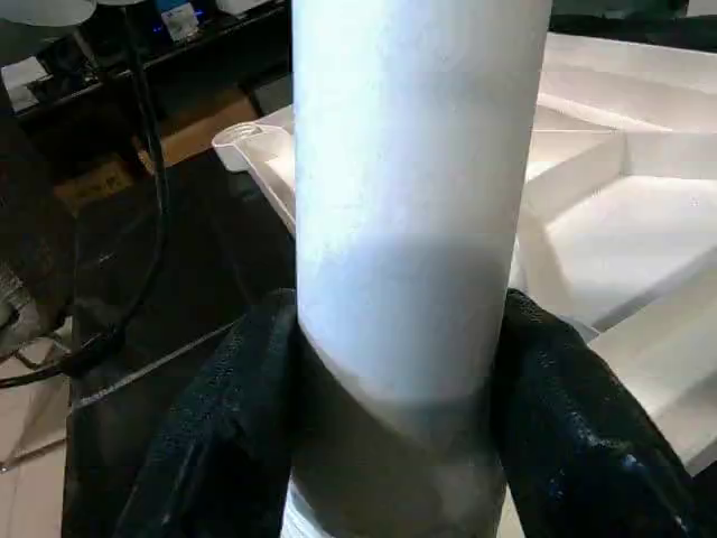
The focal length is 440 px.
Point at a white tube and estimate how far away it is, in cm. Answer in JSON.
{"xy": [415, 92], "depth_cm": 6.0}
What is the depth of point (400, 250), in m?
0.067
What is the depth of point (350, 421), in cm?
7.7
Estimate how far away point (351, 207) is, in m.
0.068
